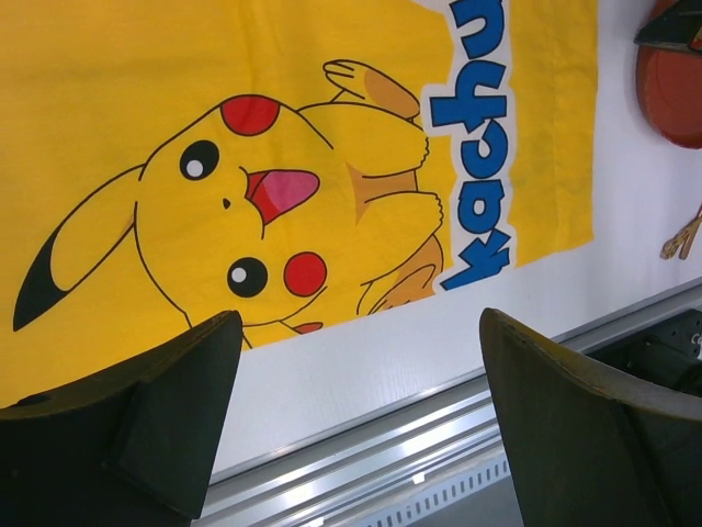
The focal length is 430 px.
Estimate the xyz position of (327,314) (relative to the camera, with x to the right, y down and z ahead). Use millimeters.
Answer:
(-24, 40, 346)

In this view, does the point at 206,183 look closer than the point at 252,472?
Yes

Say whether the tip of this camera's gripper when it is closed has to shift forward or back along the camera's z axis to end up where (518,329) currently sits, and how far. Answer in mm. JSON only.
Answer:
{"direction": "back", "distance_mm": 31}

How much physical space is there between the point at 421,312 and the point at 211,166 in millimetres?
212

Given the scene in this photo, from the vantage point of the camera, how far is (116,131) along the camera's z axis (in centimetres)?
26.2

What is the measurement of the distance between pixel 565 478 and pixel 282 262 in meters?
0.258

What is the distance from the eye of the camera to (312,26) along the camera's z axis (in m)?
0.281

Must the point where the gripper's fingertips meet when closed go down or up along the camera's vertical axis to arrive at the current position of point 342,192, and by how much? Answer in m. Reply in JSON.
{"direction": "up", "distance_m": 0.073}

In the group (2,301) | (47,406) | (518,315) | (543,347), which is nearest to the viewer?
(47,406)

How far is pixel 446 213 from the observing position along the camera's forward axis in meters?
0.358

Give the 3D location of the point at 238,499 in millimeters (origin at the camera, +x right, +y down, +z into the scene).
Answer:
(-104, 207, 375)

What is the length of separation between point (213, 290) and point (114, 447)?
243 mm

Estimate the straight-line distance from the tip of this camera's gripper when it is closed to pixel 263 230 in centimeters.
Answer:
17.9

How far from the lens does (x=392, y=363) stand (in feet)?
1.273

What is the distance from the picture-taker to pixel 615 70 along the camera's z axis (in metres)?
0.377

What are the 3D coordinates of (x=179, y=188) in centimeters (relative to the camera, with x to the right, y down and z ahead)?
(-11.8, -5.0, 28.4)

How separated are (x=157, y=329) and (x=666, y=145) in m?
0.497

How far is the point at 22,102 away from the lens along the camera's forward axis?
0.796ft

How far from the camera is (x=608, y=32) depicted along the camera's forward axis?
0.362 m

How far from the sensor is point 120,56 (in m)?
0.252

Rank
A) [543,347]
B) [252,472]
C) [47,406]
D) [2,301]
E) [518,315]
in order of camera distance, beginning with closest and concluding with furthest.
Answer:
[47,406] < [543,347] < [2,301] < [252,472] < [518,315]

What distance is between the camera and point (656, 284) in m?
0.484

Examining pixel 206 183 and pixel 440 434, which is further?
pixel 440 434

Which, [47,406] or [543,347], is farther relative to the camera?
[543,347]

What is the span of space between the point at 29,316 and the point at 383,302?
25.1 centimetres

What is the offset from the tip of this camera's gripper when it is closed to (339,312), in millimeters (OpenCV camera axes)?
(-15, 20, 200)

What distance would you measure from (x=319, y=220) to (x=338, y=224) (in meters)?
0.015
